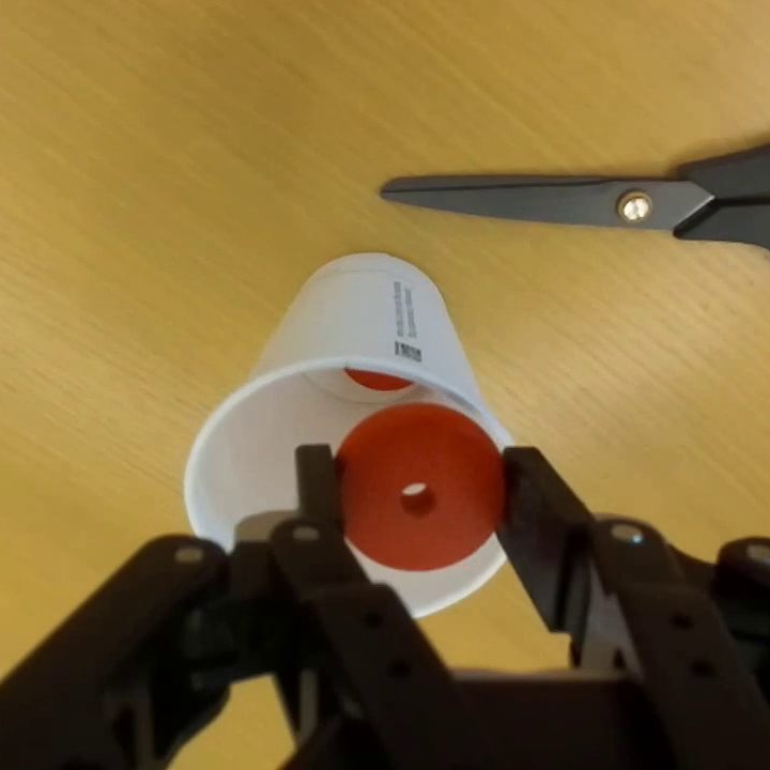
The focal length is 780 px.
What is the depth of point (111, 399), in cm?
33.5
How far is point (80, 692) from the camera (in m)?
0.090
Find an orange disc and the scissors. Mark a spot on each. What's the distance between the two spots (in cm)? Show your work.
Orange disc: pixel (419, 463), depth ≈ 16.8 cm
Scissors: pixel (757, 196), depth ≈ 24.9 cm
Gap in the image plane ≈ 14.4 cm
Depth gap = 24.9 − 16.8 = 8.1 cm
Distance = √(gap in the image plane² + depth gap²) = √(14.4² + 8.1²) = 16.5 cm
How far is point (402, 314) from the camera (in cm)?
22.1
